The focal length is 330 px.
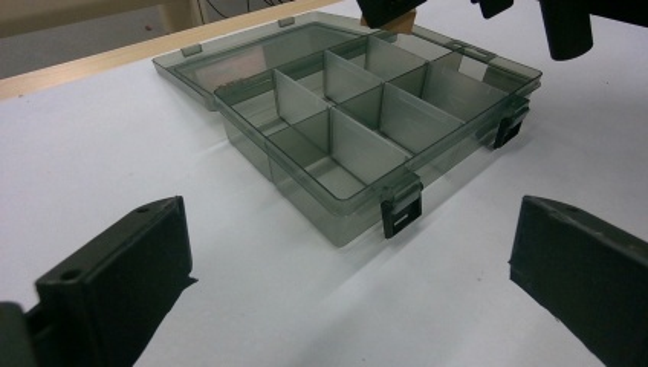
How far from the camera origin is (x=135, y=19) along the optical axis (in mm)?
2151

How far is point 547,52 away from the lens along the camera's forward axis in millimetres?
363

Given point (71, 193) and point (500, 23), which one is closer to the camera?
point (71, 193)

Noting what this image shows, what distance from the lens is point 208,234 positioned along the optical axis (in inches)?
7.49

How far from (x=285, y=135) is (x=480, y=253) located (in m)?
0.129

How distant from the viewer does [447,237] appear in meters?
0.190

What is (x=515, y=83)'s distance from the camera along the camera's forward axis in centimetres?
23.9

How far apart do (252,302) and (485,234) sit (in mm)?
135

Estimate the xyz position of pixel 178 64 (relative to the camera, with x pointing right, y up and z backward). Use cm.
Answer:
(-14.2, 11.7, -32.5)

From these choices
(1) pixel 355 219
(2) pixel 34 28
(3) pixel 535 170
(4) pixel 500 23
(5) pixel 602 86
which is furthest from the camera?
(2) pixel 34 28

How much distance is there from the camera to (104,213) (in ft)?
0.659

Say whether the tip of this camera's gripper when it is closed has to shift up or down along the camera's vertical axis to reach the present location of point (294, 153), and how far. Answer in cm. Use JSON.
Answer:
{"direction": "up", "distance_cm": 2.5}

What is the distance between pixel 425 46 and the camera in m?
0.293

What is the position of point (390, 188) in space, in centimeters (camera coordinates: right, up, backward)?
(3.4, -0.3, -16.6)

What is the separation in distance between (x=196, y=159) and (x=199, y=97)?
0.235 feet

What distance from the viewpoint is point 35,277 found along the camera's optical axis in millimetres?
170

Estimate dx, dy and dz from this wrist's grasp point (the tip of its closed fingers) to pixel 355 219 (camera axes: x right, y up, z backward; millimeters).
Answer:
(6, -12, -55)

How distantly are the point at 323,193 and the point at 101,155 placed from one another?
0.181 meters

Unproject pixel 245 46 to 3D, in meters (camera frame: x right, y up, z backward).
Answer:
(-0.083, 0.148, -0.357)

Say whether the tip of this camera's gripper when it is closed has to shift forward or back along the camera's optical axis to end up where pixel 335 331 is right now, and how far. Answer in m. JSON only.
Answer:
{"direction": "forward", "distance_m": 0.041}

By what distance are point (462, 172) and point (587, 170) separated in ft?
0.299

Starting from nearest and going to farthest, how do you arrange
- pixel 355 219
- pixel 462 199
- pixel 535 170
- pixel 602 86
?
pixel 355 219 < pixel 462 199 < pixel 535 170 < pixel 602 86

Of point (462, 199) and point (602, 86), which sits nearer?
point (462, 199)

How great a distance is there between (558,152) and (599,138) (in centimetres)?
4.5

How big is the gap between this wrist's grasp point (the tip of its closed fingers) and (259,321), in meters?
0.084

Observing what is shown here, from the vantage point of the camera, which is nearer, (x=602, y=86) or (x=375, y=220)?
(x=375, y=220)

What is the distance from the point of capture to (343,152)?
218 mm
